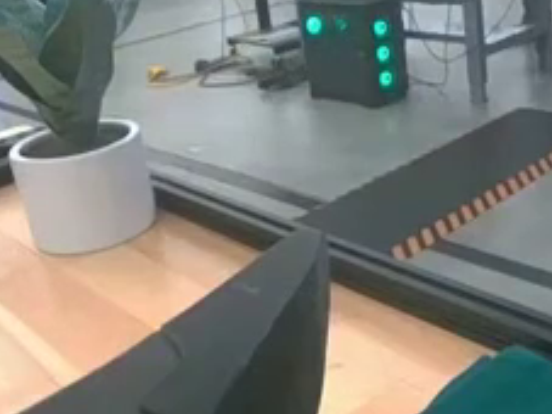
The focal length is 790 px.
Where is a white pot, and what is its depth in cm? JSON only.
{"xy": [88, 196], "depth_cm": 57.3}
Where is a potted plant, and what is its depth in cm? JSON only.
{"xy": [44, 40], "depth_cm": 53.2}
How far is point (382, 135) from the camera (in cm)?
348.3
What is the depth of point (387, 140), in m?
3.409
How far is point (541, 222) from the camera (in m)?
2.517
